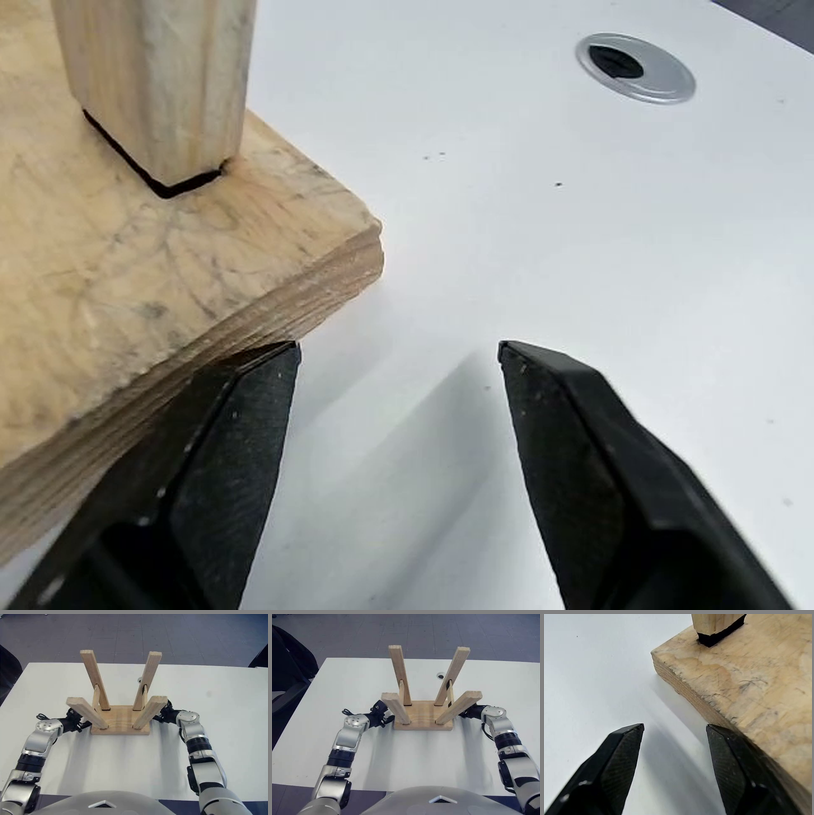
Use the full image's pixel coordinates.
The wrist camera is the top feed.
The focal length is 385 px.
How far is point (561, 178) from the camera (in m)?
0.166
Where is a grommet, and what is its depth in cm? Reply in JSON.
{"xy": [632, 67], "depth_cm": 21.9}
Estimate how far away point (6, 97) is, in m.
0.107
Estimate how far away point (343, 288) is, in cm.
11.6
